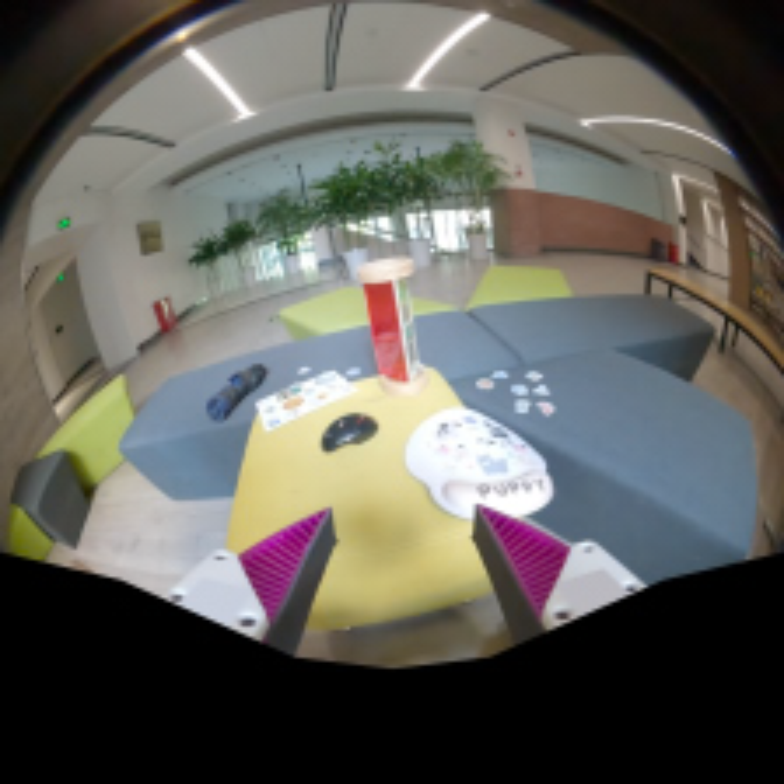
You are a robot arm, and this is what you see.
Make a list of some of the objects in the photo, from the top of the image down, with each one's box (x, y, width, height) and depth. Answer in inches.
green potted plant: [438, 140, 70, 119]; 132.8 in
green potted plant: [312, 161, 66, 119]; 129.7 in
green potted plant: [256, 189, 59, 84]; 200.4 in
green potted plant: [220, 220, 39, 64]; 199.5 in
green potted plant: [189, 234, 35, 64]; 195.7 in
red cylindrical container: [357, 259, 70, 137]; 19.6 in
green ottoman: [466, 266, 104, 46]; 54.5 in
green ottoman: [280, 287, 175, 53]; 53.9 in
blue-gray ottoman: [472, 294, 242, 88]; 41.3 in
red cylindrical container: [154, 298, 21, 34]; 156.6 in
blue-gray ottoman: [119, 312, 399, 188]; 28.4 in
dark blue folded umbrella: [228, 364, 38, 32]; 32.2 in
dark blue folded umbrella: [206, 385, 39, 35]; 28.7 in
white mouse pad: [406, 406, 147, 112]; 17.2 in
black computer mouse: [322, 413, 56, 39]; 20.0 in

